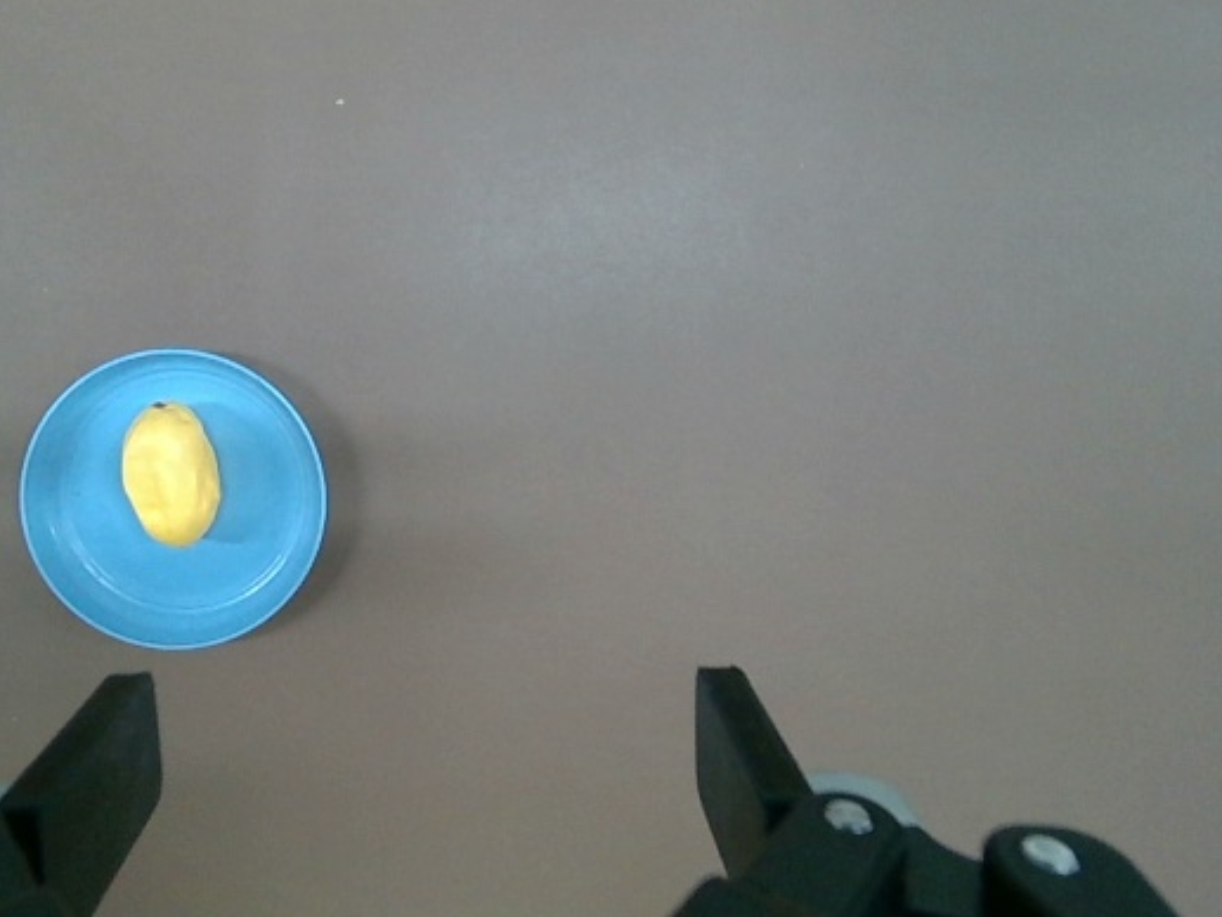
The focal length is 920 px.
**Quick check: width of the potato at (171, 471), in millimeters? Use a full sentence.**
The real-world width of the potato at (171, 471) is close to 57 mm.

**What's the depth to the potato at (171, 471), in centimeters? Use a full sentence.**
The estimated depth of the potato at (171, 471) from the camera is 55.3 cm.

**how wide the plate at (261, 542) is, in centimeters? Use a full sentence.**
From the image, the width of the plate at (261, 542) is estimated at 19.9 cm.

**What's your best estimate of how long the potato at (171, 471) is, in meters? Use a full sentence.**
The longest visible dimension of the potato at (171, 471) is 0.083 m.

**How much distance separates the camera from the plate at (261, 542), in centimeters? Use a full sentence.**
The range from the camera to the plate at (261, 542) is 61.3 cm.

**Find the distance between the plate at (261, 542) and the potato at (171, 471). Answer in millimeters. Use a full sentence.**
The distance separating the plate at (261, 542) and the potato at (171, 471) is roughly 90 mm.

